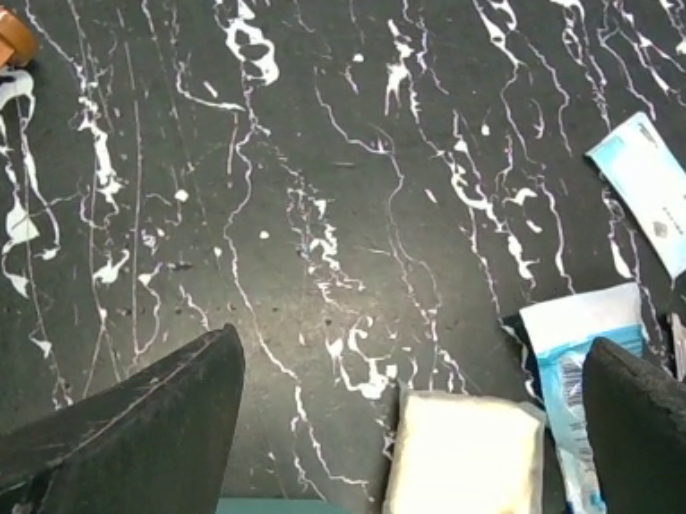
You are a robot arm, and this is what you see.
Prompt: what is distance of pixel 267,158 to the camera
Answer in m. Digits only.
Response: 0.405

Prompt: I want to know how far pixel 212,294 is from the camera. Answer in m. Digits only.
Response: 0.383

Prompt: Compute the depth of pixel 314,145 in camera coordinates. Answer in m. Digits only.
Response: 0.413

Prompt: Could you figure out which of pixel 92,462 and pixel 249,437 is farther away?
Response: pixel 249,437

Prompt: how far away is pixel 212,294 from pixel 249,437
Answer in m. Digits only.
Response: 0.078

Prompt: What is the distance between the camera and pixel 68,351, in m? Digits only.
Response: 0.363

Prompt: Distance of pixel 618,68 from the lens, in m? Digits only.
Response: 0.469

